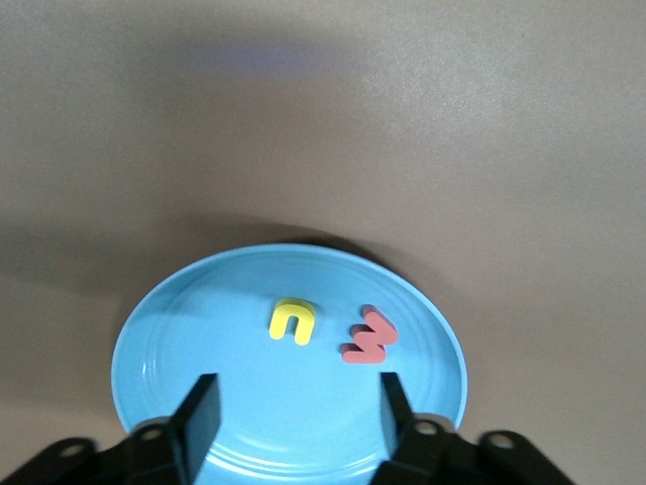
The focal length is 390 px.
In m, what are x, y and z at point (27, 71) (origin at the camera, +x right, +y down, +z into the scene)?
(-0.133, -0.077, 0.173)

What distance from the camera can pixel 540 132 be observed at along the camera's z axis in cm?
18.4

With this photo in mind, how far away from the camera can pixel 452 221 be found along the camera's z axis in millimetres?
202

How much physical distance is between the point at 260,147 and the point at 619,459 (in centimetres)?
31.8

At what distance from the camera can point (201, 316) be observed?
219 mm

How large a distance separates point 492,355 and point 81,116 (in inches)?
10.07

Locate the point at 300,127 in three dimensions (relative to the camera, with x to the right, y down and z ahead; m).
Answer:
(-0.012, -0.055, 0.183)

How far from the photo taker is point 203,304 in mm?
214

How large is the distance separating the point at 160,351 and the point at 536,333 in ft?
0.721

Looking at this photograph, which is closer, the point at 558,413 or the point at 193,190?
the point at 193,190

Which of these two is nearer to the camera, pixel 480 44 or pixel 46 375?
pixel 480 44

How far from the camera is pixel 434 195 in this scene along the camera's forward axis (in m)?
0.196

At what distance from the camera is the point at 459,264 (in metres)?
0.211

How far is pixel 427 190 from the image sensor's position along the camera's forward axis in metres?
0.195

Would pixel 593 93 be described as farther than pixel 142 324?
No

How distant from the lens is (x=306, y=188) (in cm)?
19.4

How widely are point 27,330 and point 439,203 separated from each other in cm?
24.6
